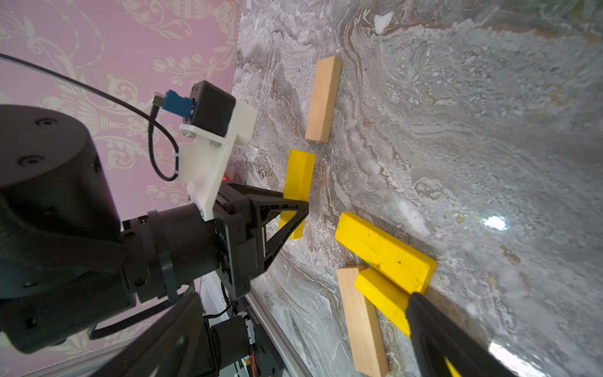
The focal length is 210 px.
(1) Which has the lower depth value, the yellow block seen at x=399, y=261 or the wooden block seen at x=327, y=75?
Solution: yellow block
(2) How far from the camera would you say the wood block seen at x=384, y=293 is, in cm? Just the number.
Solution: 17.1
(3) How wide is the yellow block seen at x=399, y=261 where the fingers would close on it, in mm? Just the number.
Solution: 31
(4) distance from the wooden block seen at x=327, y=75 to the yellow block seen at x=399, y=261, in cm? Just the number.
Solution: 19.6
